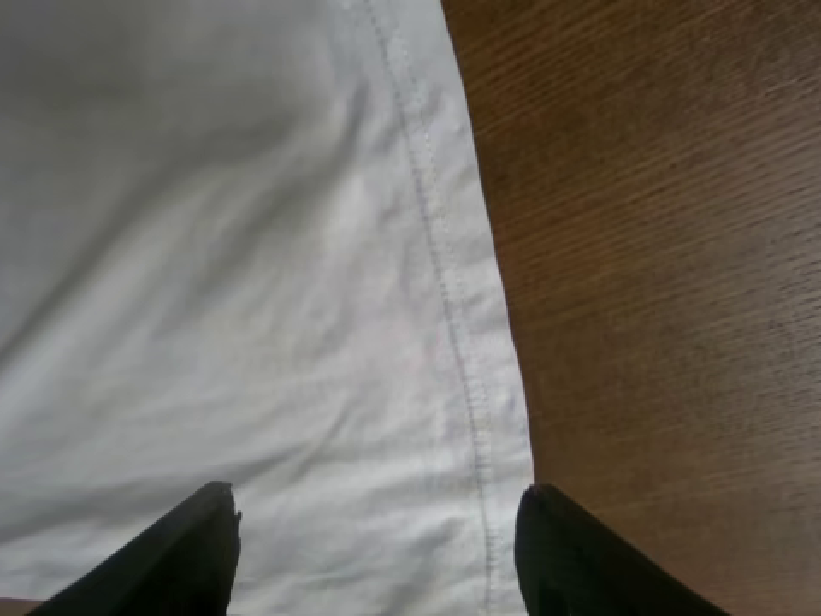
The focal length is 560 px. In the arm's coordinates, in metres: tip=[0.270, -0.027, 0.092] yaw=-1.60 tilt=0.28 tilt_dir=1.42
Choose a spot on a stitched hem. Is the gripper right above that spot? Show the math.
Stitched hem: pixel (467, 377)
Spot straight below the gripper: (463, 297)
Error right in the image ~ 0.004 m
Error up in the image ~ -0.030 m
Image right, in the arm's axes = (cos(yaw), sin(yaw)) = (cos(-1.60), sin(-1.60)) = (-0.029, -1.000)
Image up, in the arm's axes = (-sin(yaw), cos(yaw)) = (1.000, -0.029)
Move = error right * image right + error up * image up = 0.004 * (-0.029, -1.000) + (-0.030) * (1.000, -0.029) = (-0.030, -0.003) m
Target = tip + move = (0.270, -0.027) + (-0.030, -0.003) = (0.240, -0.030) m
Length of the move = sqrt((-0.030)**2 + (-0.003)**2) = 0.030 m
Lined up (within 0.02 m)? 0.030 >= 0.02, so no
